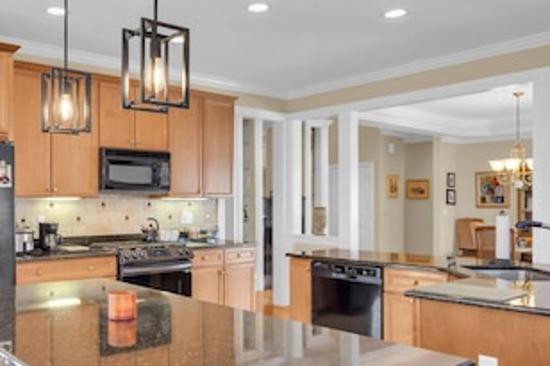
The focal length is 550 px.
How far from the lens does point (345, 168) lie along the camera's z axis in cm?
614

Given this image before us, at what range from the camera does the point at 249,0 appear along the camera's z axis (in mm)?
3714

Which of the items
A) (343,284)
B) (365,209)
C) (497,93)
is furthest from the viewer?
(365,209)

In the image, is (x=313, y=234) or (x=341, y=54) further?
(x=313, y=234)

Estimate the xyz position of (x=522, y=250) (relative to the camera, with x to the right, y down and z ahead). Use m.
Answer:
(3.63, 1.05, 9.15)

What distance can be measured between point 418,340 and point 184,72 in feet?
5.08

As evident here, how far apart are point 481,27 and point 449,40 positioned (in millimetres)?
341

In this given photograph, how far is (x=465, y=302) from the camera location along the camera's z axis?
239 centimetres

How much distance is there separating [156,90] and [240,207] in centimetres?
438

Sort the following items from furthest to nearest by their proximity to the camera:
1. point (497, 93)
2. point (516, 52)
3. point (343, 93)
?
point (497, 93), point (343, 93), point (516, 52)

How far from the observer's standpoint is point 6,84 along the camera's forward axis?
3.62 meters

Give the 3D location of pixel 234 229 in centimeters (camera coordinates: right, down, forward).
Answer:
(-47, 52, 612)

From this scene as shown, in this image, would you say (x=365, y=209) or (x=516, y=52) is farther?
(x=365, y=209)

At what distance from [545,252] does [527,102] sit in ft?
12.4

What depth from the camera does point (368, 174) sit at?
9257 millimetres

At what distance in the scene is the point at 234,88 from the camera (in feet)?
20.2

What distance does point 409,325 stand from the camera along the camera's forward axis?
145 inches

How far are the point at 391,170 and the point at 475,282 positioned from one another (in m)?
6.93

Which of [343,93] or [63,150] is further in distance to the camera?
[343,93]

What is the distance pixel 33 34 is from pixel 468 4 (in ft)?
10.4

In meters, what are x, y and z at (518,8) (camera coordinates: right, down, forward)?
(1.61, -1.19, 4.17)

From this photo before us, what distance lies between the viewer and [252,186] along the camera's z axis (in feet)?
24.3

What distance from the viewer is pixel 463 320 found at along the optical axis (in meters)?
2.42
